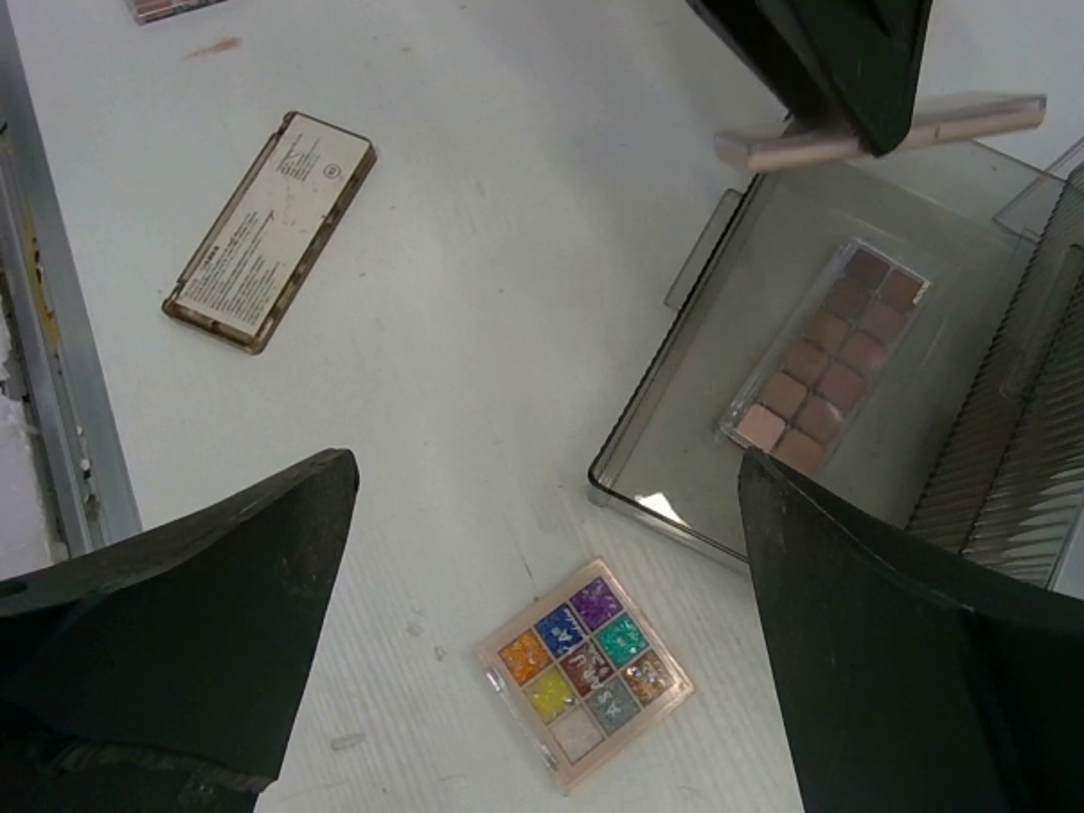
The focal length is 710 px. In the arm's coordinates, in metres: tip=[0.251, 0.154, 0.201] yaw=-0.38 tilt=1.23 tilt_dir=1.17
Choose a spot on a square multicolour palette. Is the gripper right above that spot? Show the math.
Square multicolour palette: at (581, 671)
Going straight down, the gripper lands at: (537, 563)
Offset right in the picture ≈ 0.019 m
Offset up in the picture ≈ -0.046 m
Picture right, in the arm's axes = (cos(yaw), sin(yaw)) = (cos(-0.38), sin(-0.38)) = (0.929, -0.371)
Picture up, in the arm's axes = (-sin(yaw), cos(yaw)) = (0.371, 0.929)
Move = offset right · picture right + offset up · picture up = 0.019 · (0.929, -0.371) + (-0.046) · (0.371, 0.929) = (0.001, -0.050) m
Target = tip + move = (0.251, 0.154) + (0.001, -0.050) = (0.252, 0.104) m
Length of the move = √(0.001² + (-0.050)²) = 0.050 m
Lined up (within 0.02 m)? 0.050 ≥ 0.02, so no
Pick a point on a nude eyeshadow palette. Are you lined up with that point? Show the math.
Nude eyeshadow palette: at (829, 346)
Going straight down, the gripper lands at: (537, 563)
Offset right in the picture ≈ 0.143 m
Offset up in the picture ≈ 0.107 m
Picture right, in the arm's axes = (cos(yaw), sin(yaw)) = (cos(-0.38), sin(-0.38)) = (0.929, -0.371)
Picture up, in the arm's axes = (-sin(yaw), cos(yaw)) = (0.371, 0.929)
Move = offset right · picture right + offset up · picture up = 0.143 · (0.929, -0.371) + 0.107 · (0.371, 0.929) = (0.173, 0.046) m
Target = tip + move = (0.251, 0.154) + (0.173, 0.046) = (0.424, 0.200) m
Length of the move = √(0.173² + 0.046²) = 0.179 m
Lined up (within 0.02 m)? 0.179 ≥ 0.02, so no
